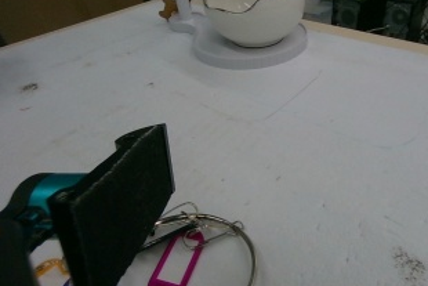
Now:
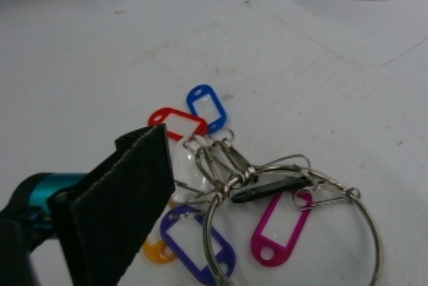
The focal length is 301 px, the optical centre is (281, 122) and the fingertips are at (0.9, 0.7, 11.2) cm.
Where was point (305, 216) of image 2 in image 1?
[198, 254]
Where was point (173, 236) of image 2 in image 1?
out of view
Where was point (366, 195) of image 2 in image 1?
[249, 226]
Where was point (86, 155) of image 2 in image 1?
out of view
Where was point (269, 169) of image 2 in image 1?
[163, 221]
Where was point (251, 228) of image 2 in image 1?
[149, 276]
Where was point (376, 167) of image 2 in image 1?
[258, 201]
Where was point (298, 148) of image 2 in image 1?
[193, 199]
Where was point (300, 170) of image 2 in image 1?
[188, 216]
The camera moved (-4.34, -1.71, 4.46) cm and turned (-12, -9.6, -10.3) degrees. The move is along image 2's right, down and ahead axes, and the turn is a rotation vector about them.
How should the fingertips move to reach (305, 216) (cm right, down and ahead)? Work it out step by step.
Match in image 1: (198, 254)
Lens distortion: small
With the camera's turn undone = (198, 254) rotated by (12, 9.6, 10.3) degrees = (239, 171)
Parallax in x = 239 - 305 = -66 px
Pixels from centre = 239 - 281 = -42 px
Depth = (focal length * move right - pixels from centre * move ahead) / parallax = (301 * (-4.34) - (-42) * 4.46) / (-66) = (-1306.34 - (-187.32)) / (-66) = -1119.02 / (-66) = 17.0 cm
Right of the camera = (x - centre x) * depth / focal length = (305 - 281) * 17.0 / 301 = 1.4 cm
Down from the camera = (y - centre y) * depth / focal length = (216 - 122) * 17.0 / 301 = 5.3 cm
Offset = (right, down, depth) - fingertips = (1.4, 5.3, 17.0) - (0.9, 0.7, 11.2) = (0.5, 4.6, 5.8) cm
Would closing now pinch that exact spot? no
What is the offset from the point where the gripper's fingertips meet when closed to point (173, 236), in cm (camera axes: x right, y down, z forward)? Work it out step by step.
Match in image 1: out of view, so can't triangulate
Depth by eye: about 15.9 cm
Right of the camera = (x - centre x) * depth / focal length = (173 - 281) * 15.9 / 301 = -5.7 cm
Down from the camera = (y - centre y) * depth / focal length = (236 - 122) * 15.9 / 301 = 6.0 cm
Offset = (right, down, depth) - fingertips = (-5.7, 6.0, 15.9) - (0.9, 0.7, 11.2) = (-6.6, 5.3, 4.7) cm
Would closing now pinch that exact spot? no
